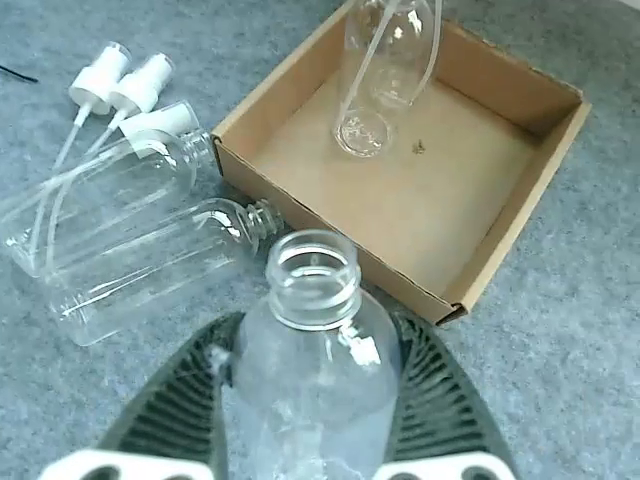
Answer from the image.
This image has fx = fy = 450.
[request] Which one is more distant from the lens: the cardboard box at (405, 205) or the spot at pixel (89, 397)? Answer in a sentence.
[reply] I'd go with the cardboard box at (405, 205).
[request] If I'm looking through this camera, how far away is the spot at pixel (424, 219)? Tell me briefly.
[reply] Estimated at 262 mm.
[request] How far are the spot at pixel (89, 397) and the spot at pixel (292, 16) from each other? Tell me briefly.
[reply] Approximately 269 mm.
